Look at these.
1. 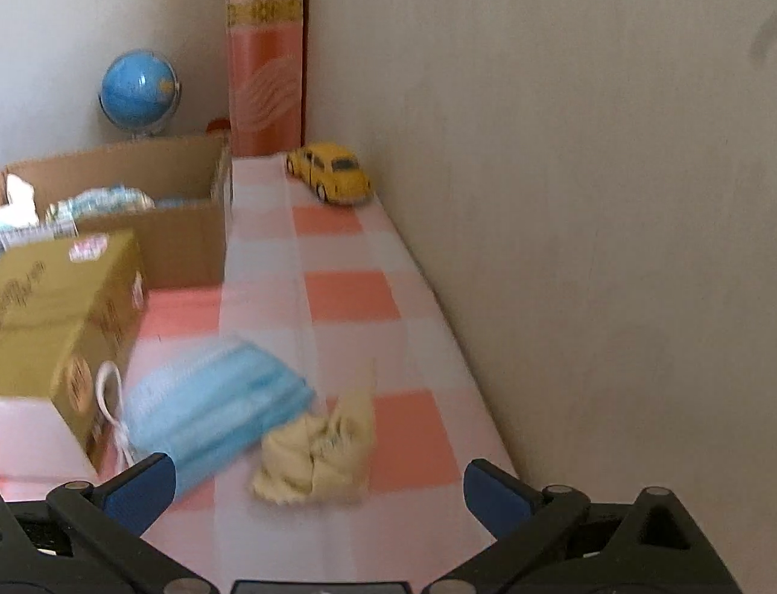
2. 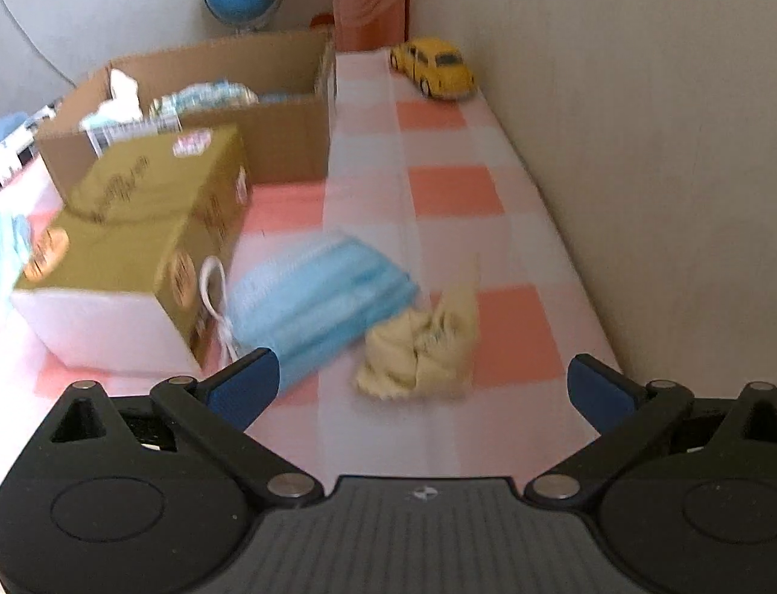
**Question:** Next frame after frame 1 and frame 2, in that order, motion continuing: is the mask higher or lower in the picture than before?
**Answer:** higher

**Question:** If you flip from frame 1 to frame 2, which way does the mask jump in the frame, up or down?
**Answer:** up

